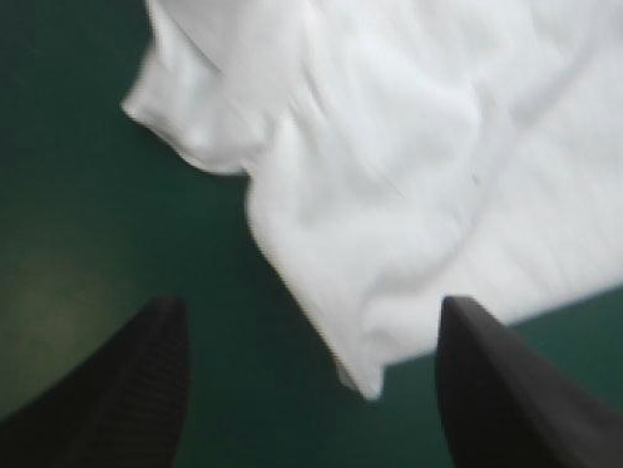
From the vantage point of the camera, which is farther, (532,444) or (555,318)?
(555,318)

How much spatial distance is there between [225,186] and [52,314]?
0.300 ft

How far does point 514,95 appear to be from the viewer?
0.803 ft

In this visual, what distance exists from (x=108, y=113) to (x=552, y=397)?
219 mm

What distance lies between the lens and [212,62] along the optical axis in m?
0.25

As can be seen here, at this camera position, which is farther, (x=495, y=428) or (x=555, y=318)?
(x=555, y=318)

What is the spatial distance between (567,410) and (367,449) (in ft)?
0.69

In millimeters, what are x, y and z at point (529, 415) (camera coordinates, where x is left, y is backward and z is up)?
(-27, -79, -22)

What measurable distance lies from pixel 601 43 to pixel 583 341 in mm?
124

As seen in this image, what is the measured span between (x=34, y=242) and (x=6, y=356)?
5.1 centimetres

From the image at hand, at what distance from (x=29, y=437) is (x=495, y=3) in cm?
22.7

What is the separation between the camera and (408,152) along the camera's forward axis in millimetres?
245

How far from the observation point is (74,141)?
257mm

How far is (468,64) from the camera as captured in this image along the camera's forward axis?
243 mm

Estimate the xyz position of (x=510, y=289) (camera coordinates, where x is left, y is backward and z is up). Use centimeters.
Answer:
(-8.3, -26.1, -2.3)

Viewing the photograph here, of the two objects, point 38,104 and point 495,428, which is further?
point 38,104

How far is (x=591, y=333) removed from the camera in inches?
10.56

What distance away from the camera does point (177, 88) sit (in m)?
0.24

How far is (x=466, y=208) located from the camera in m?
0.25

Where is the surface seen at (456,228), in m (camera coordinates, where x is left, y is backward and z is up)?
(-0.059, -0.251, 0.002)

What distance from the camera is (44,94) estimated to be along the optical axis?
25.4cm
